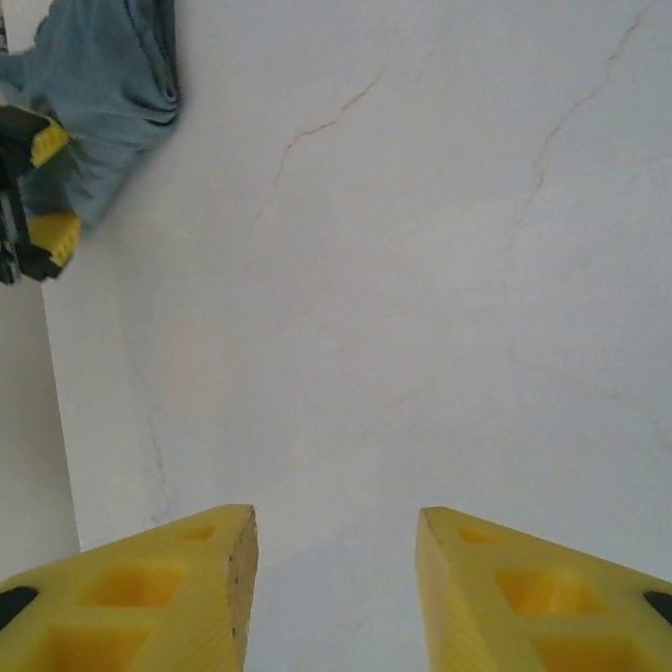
Prompt: In the wrist camera's image, what's the vertical gap between the fabric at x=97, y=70 and the gripper's pointing direction? Answer in inches.
Response: up 2.6 inches

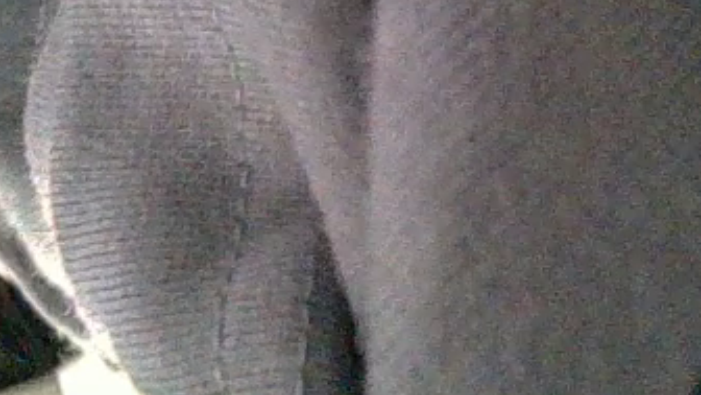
Prompt: In the wrist camera's image, what's the vertical gap between the fabric at x=539, y=63 and the gripper's pointing direction? Answer in inches.
Response: up 1.8 inches

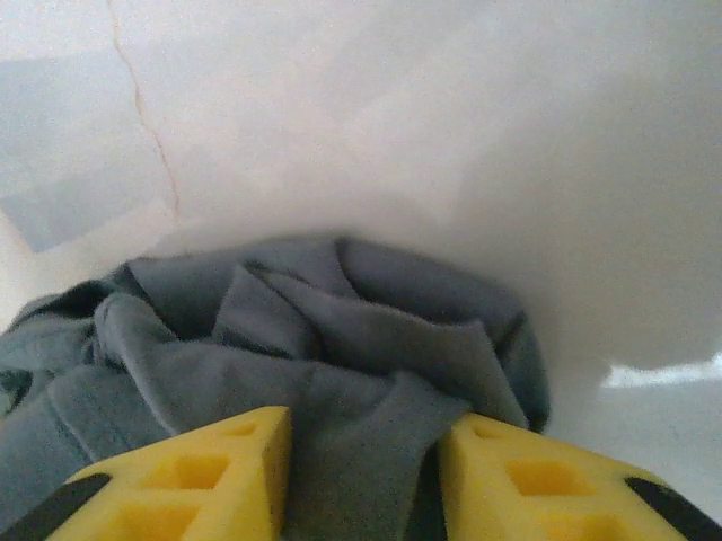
Prompt: In the wrist camera's image, what's the vertical gap between the cloth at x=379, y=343 and the gripper's pointing direction? Answer in inches.
Response: up 0.6 inches

